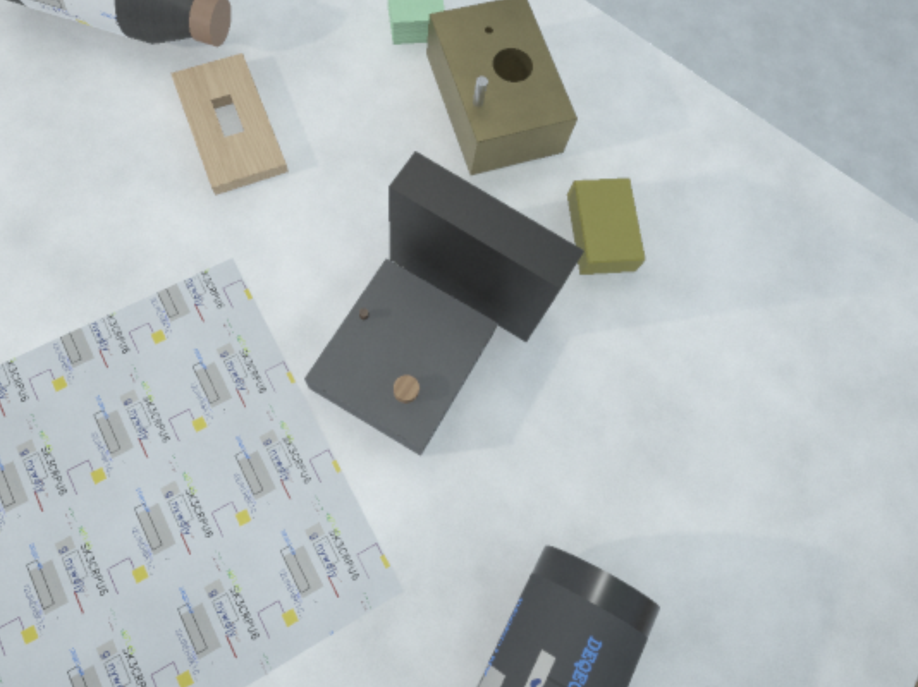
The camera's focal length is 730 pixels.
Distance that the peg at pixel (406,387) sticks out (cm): 0.8 centimetres
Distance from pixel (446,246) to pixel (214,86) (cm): 19.6 centimetres
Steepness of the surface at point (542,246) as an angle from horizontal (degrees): 0 degrees
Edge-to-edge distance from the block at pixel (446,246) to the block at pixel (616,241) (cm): 3.1 centimetres
